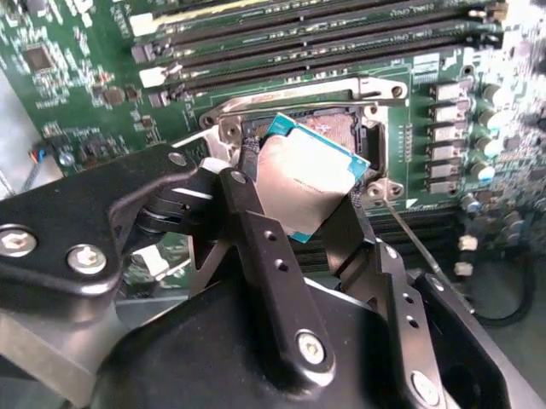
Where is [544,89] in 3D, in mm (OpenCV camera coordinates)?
(127, -53, 156)

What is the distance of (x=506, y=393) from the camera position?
0.080 m

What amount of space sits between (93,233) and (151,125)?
0.124 metres

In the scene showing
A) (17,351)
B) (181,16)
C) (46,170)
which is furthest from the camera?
(46,170)

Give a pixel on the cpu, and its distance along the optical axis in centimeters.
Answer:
(311, 182), 14.6 centimeters

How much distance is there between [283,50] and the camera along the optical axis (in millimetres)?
151

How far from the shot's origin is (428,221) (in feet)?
0.646

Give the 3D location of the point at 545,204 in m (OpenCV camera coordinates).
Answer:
(0.155, 0.001, 0.190)

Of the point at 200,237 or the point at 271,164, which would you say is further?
the point at 271,164

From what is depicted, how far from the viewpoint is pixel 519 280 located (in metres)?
0.200

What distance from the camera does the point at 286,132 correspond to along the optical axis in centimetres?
13.9

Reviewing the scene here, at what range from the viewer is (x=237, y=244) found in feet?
0.280

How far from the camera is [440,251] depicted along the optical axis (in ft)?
0.687

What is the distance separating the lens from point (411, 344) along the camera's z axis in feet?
0.250

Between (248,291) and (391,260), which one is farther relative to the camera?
(391,260)

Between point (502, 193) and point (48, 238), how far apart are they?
0.697 ft

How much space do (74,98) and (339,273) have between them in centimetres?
15.7
